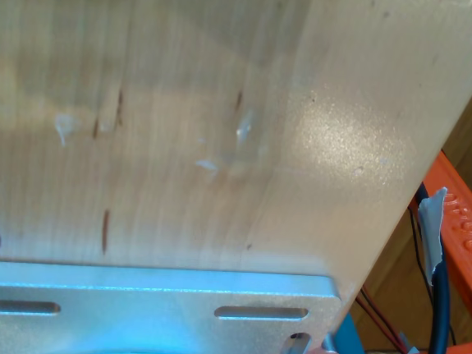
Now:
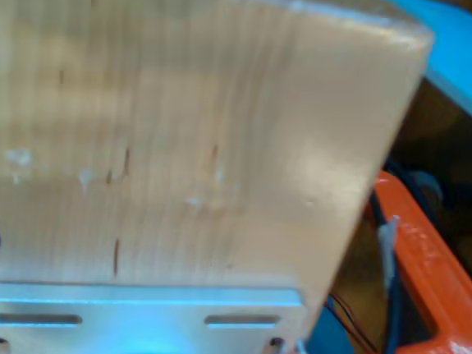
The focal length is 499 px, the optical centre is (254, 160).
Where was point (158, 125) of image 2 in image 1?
[163, 58]
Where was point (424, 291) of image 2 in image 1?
[471, 280]
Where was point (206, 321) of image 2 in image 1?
[216, 312]
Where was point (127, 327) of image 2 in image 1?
[119, 317]
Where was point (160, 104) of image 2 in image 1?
[167, 28]
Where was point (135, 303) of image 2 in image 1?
[128, 289]
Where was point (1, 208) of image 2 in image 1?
out of view
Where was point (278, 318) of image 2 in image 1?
[304, 310]
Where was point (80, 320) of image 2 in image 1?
[58, 309]
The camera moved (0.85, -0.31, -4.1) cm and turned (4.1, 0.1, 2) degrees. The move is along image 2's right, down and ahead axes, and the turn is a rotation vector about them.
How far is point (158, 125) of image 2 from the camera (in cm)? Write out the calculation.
Match in image 1: (163, 58)
Lens distortion: small
Corrected for the turn = (163, 58) rotated by (-4.1, -0.1, -2) degrees = (160, 98)
Shift in y = 98 − 125 = -27 px
Pixels from centre = 98 − 160 = -62 px
Depth = (focal length × move down − pixels from centre × move ahead) / shift = (499 × (-0.31) − (-62) × (-4.1)) / (-27) = (-154.69 − 254.2) / (-27) = -408.89 / (-27) = 15.1 cm
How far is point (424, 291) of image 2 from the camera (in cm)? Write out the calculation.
Match in image 1: (471, 280)
Lens distortion: small
Corrected for the turn = (471, 280) rotated by (-4.1, -0.1, -2) degrees = (479, 311)
Shift in x = 479 − 424 = 55 px
Pixels from centre = 479 − 254 = 225 px
Depth = (focal length × move right − pixels from centre × move ahead) / shift = (499 × 0.85 − 225 × (-4.1)) / 55 = (424.15 − (-922.5)) / 55 = 1346.65 / 55 = 24.5 cm
